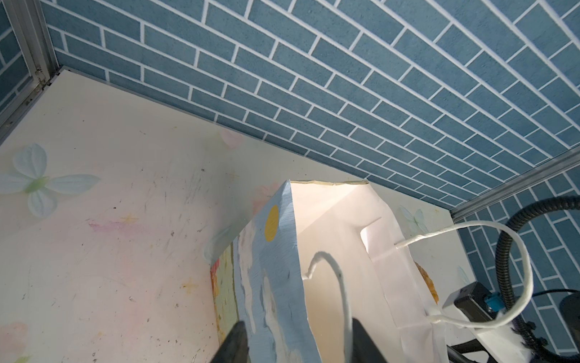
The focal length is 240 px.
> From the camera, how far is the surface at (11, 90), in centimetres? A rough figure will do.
42 cm.
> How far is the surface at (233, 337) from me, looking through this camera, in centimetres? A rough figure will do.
8 cm.
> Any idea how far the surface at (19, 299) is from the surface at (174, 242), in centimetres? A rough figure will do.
17 cm.
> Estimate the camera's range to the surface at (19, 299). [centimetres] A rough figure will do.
29 cm.
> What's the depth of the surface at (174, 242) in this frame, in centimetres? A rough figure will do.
40 cm.
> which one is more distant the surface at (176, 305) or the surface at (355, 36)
The surface at (355, 36).
